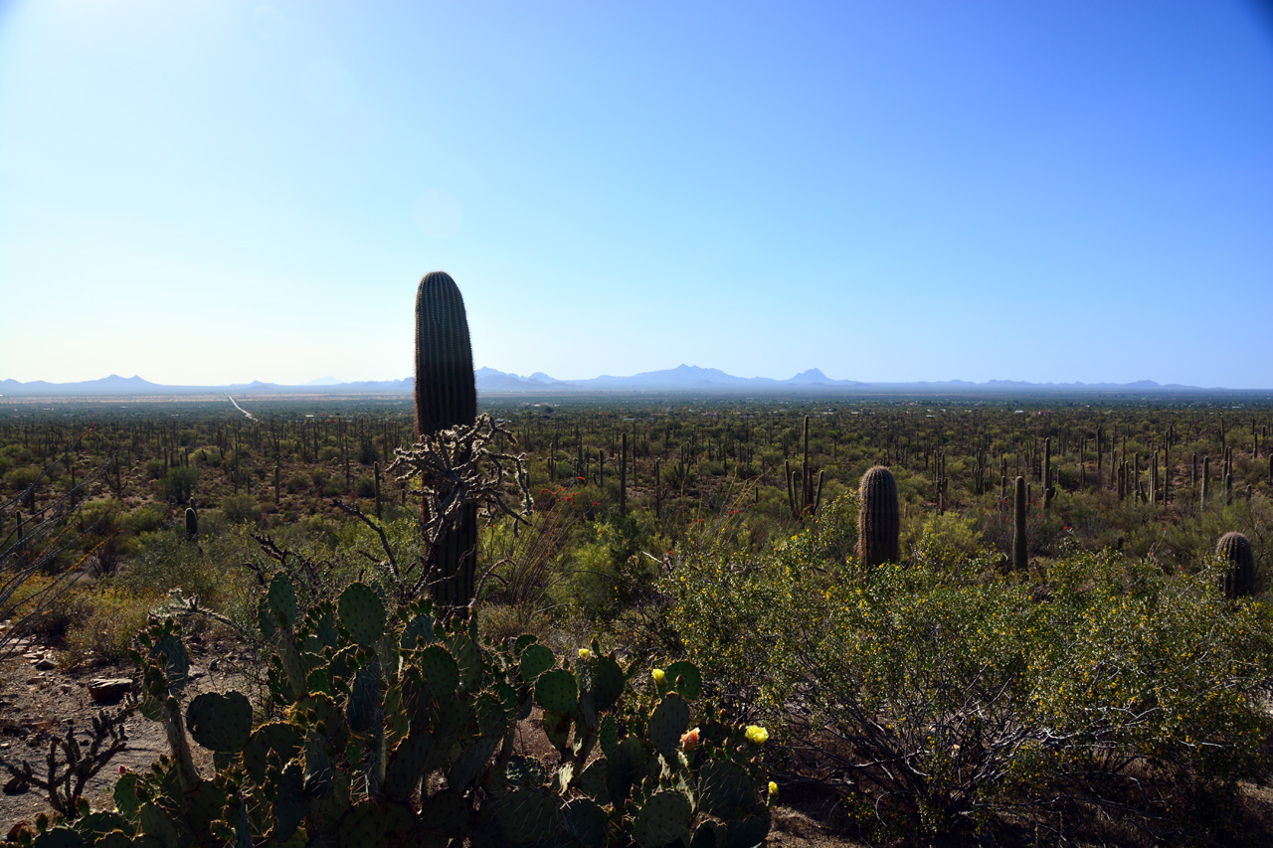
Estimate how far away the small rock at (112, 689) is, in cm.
581.2
